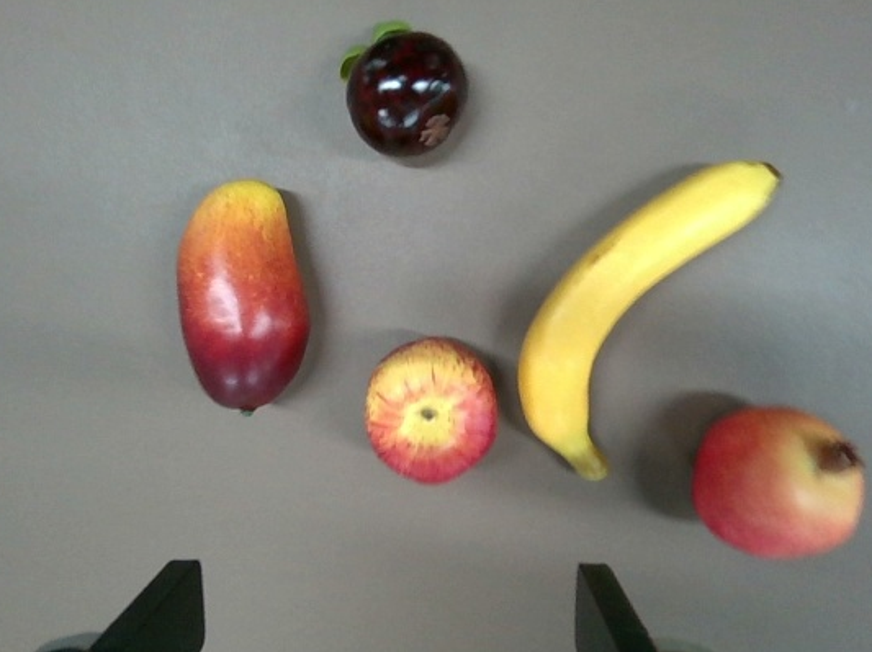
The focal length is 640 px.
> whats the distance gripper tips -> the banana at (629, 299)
approximately 8.6 inches
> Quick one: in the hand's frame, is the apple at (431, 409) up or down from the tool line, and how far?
up by 0.9 inches
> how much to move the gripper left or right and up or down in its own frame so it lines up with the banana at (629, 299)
right by 4.4 inches, then up by 3.1 inches
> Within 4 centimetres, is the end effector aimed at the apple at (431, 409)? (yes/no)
yes
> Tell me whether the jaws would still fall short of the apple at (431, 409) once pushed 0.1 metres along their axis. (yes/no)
yes
